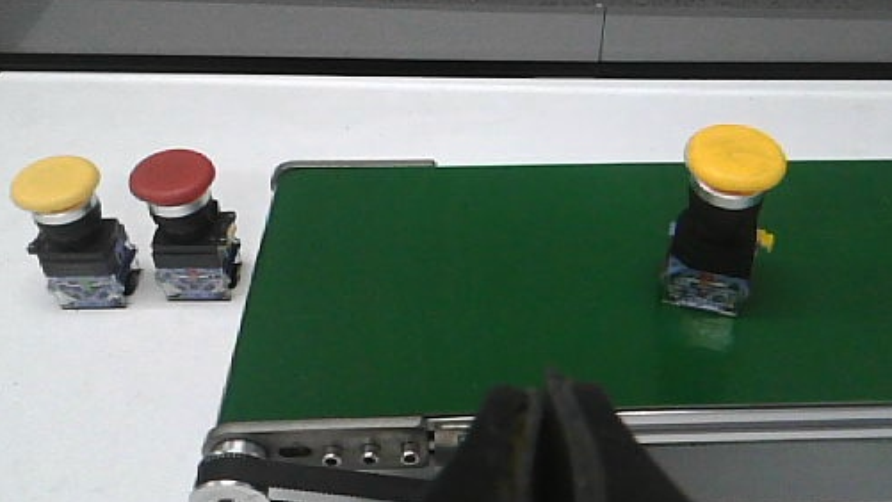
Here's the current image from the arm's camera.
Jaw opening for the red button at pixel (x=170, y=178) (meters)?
0.037
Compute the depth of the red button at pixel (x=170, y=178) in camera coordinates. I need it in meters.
0.415
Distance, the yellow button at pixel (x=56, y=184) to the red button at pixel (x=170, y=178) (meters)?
0.051
